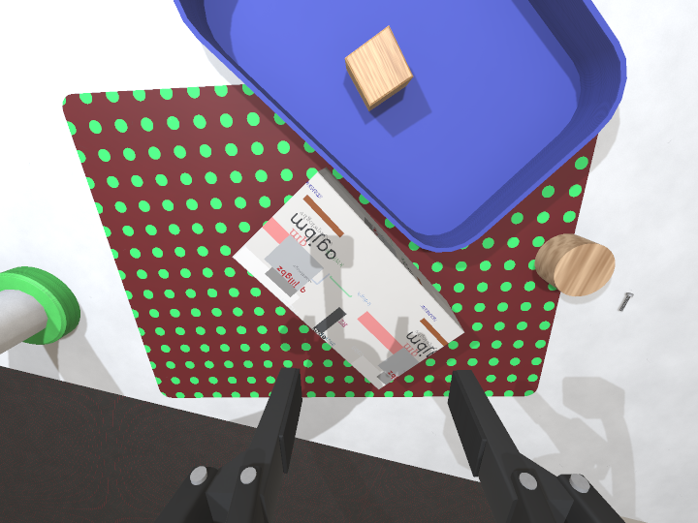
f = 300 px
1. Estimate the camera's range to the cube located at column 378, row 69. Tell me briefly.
The camera is 21.1 centimetres from the cube located at column 378, row 69.
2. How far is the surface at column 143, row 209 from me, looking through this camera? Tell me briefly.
The camera is 29.5 centimetres from the surface at column 143, row 209.
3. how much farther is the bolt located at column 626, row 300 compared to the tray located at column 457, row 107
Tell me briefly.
Close to 5.8 centimetres.
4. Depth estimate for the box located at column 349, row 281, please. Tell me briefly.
24.8 centimetres or so.
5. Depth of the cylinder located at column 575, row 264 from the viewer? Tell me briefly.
I'd say 26.6 centimetres.
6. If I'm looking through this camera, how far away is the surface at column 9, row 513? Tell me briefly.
Somewhere near 168.5 centimetres.
